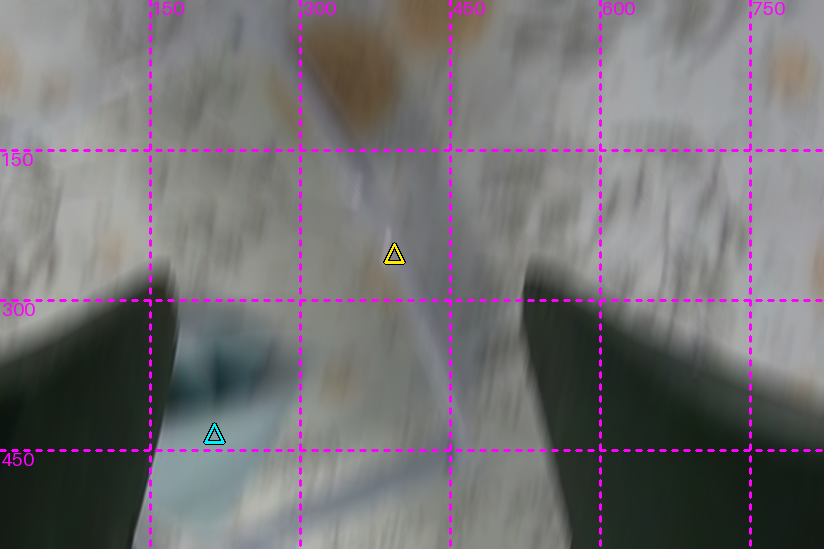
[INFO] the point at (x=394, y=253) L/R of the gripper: right
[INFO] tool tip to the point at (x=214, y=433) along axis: 9 mm
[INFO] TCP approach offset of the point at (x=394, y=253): 53 mm
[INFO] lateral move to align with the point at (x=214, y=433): left by 45 mm
